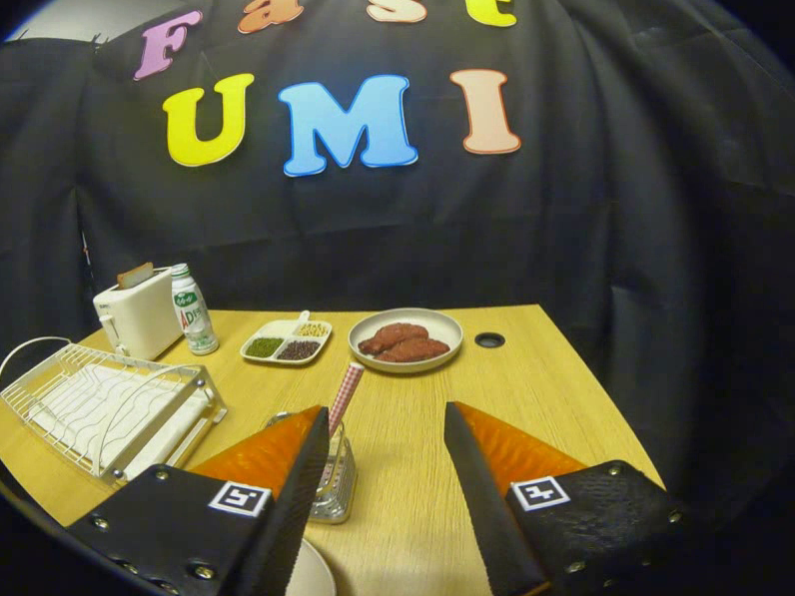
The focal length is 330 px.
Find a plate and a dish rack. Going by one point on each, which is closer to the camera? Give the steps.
Plate: pixel (443, 327), depth ≈ 60.6 cm
Dish rack: pixel (142, 407), depth ≈ 36.6 cm
Compare the depths: 36.6 < 60.6
Answer: dish rack
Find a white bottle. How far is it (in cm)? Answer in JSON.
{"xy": [186, 296], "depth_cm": 51.2}
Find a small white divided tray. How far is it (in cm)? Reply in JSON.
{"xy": [280, 330], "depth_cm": 62.4}
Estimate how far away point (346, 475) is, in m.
0.245
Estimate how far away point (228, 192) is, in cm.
77.9
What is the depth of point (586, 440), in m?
0.291
